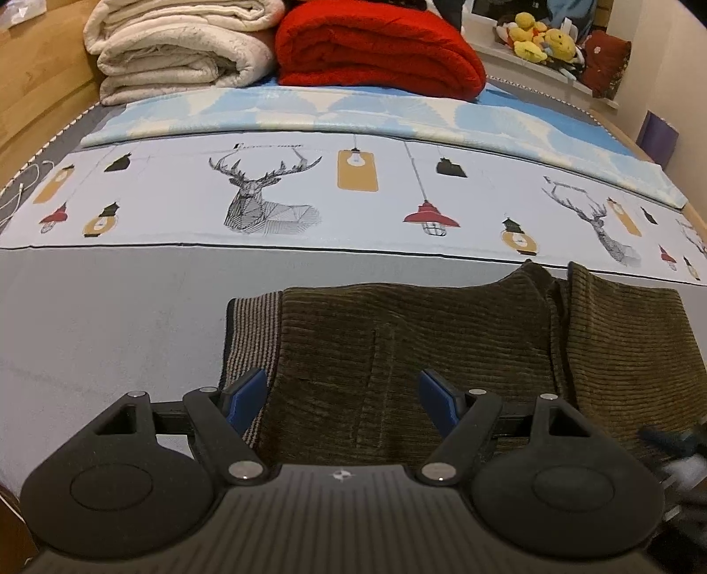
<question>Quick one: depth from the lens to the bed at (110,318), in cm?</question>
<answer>29.3</answer>
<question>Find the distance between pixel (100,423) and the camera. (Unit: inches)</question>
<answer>2.7</answer>
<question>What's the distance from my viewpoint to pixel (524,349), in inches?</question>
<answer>11.5</answer>
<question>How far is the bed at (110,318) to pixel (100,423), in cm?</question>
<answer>29.1</answer>
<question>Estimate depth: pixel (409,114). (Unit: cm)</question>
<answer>65.9</answer>
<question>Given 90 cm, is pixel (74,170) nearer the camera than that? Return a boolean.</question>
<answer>True</answer>
